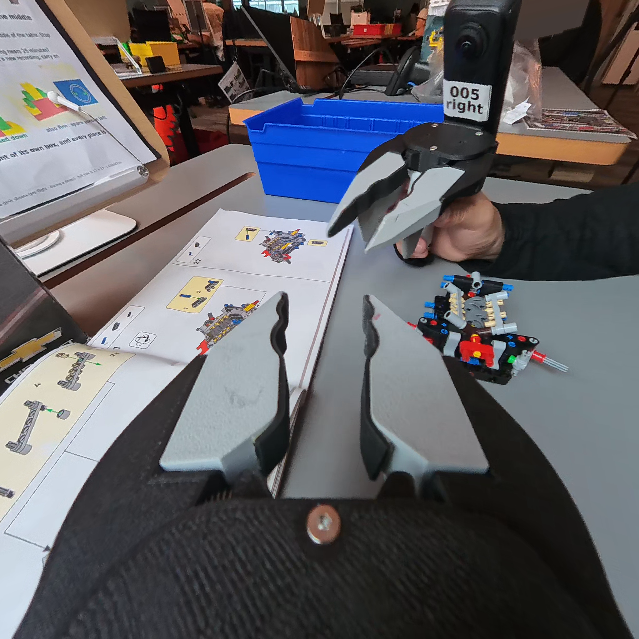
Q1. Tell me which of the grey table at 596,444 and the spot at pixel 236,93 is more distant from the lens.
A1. spot at pixel 236,93

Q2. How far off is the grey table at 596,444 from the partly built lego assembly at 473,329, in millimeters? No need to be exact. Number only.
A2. 102

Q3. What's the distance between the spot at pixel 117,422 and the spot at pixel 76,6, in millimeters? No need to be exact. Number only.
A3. 1940

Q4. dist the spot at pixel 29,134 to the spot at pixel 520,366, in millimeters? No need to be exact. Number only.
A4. 473

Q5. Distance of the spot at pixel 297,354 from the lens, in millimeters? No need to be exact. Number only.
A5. 233

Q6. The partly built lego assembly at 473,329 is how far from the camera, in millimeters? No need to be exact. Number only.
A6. 218

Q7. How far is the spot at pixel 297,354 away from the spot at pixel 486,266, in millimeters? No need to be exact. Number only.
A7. 230

